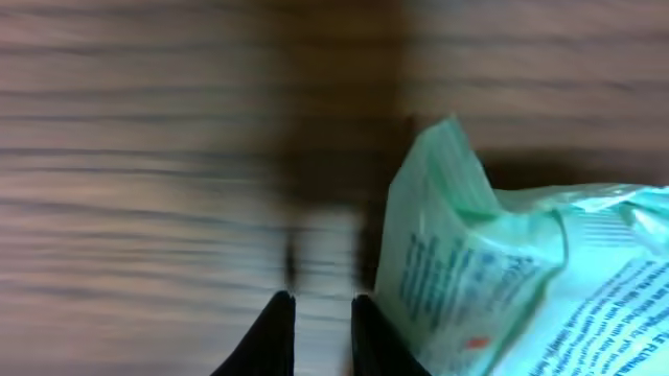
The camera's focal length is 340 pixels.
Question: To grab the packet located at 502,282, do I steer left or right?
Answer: Pretty sure it's right.

